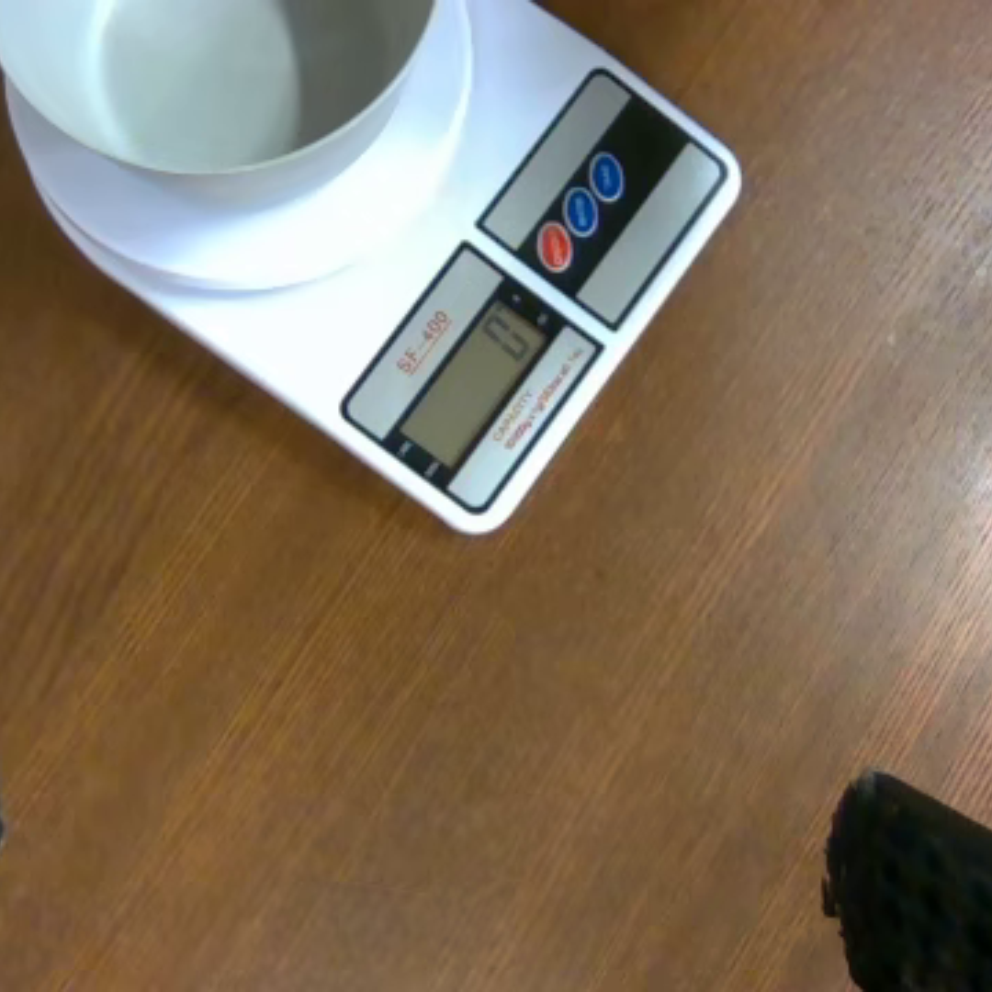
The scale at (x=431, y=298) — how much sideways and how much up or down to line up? Adjust 0.001 m to the right and 0.005 m up.
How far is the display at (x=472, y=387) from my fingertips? Distance is 0.197 m.
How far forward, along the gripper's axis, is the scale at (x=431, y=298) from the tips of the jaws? About 0.207 m along the axis.
